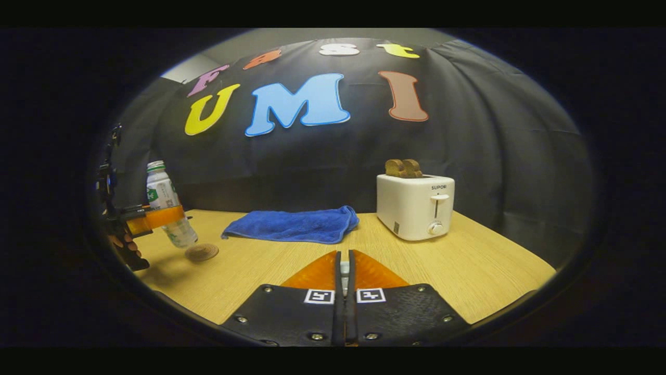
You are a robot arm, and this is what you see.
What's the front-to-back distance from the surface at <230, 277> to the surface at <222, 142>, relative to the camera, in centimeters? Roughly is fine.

Approximately 25 cm.

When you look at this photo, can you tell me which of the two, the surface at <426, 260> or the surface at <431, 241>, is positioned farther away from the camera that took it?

The surface at <431, 241>.

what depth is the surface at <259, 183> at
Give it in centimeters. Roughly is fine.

Approximately 48 cm.

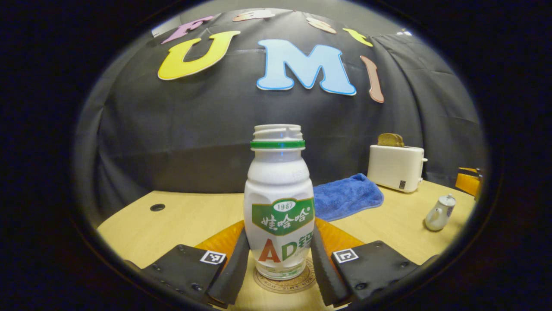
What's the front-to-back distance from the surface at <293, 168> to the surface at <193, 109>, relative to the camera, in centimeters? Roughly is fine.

Approximately 26 cm.

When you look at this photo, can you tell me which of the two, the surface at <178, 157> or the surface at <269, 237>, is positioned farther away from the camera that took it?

The surface at <178, 157>.

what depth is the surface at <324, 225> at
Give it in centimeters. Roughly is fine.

Approximately 11 cm.

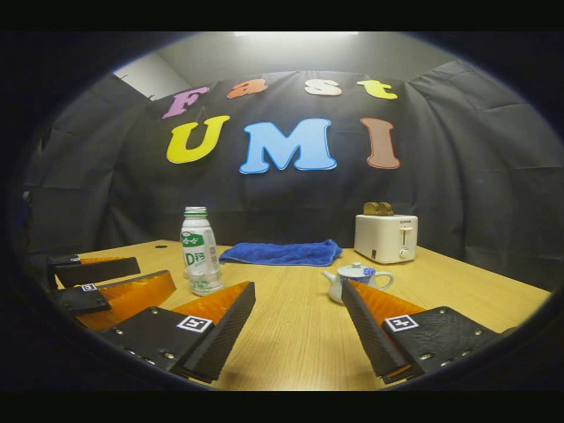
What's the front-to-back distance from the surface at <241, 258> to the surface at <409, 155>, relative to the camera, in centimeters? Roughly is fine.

Approximately 8 cm.

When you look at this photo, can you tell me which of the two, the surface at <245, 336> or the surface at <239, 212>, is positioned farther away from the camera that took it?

The surface at <239, 212>.

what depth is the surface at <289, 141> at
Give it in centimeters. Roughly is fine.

Approximately 61 cm.

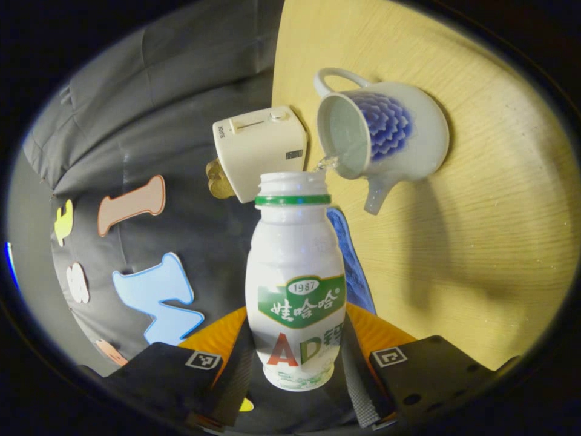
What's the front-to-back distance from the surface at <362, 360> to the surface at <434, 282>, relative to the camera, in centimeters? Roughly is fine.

Approximately 10 cm.

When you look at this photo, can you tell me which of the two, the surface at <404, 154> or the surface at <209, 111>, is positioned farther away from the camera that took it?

The surface at <209, 111>.

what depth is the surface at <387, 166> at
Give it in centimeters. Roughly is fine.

Approximately 11 cm.

